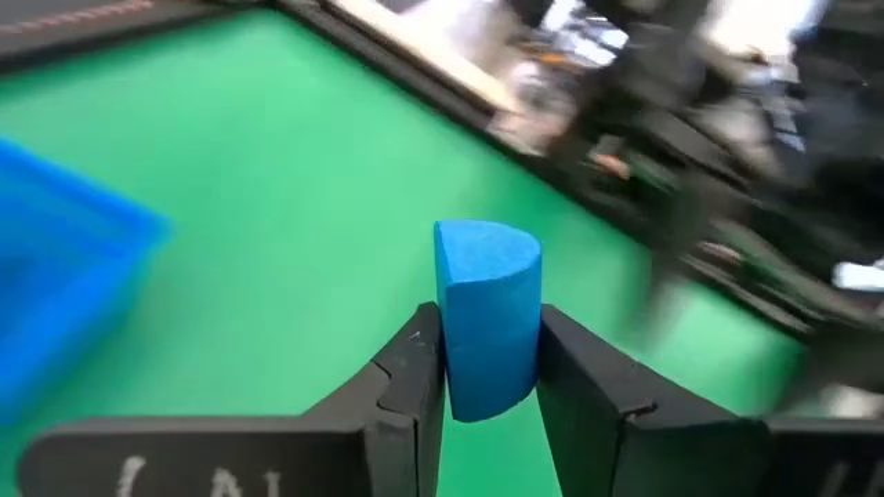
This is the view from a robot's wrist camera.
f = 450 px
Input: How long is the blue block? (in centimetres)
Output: 4.3
